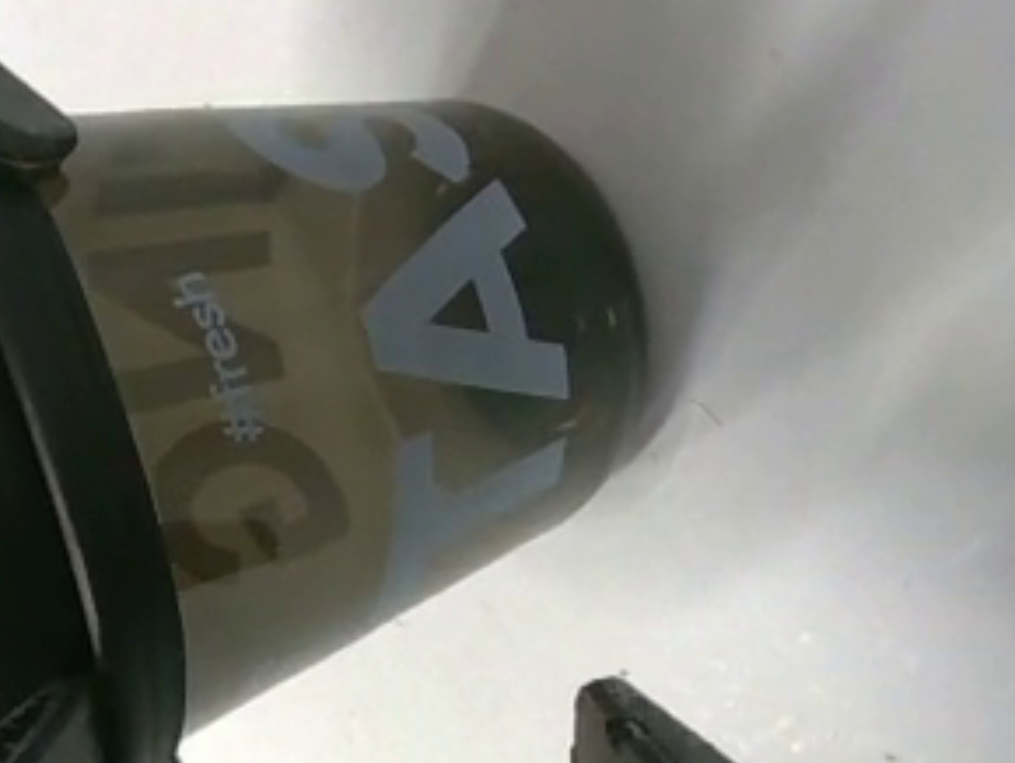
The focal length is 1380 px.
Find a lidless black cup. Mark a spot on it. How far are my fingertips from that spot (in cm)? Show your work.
Where the fingertips would meet: at (344, 703), depth ≈ 14.9 cm
Lidless black cup: at (365, 309), depth ≈ 15.9 cm
Forward = object depth − fingertip depth = 15.9 − 14.9 = 1.0 cm
Right of the fingertips ≈ 0.2 cm
Down from the fingertips ≈ -4.4 cm
Straight-line distance = √(forward² + right² + down²) = √(1.0² + 0.2² + (-4.4)²) = 4.5 cm
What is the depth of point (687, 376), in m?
0.191
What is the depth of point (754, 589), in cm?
19.2
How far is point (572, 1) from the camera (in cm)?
18.9
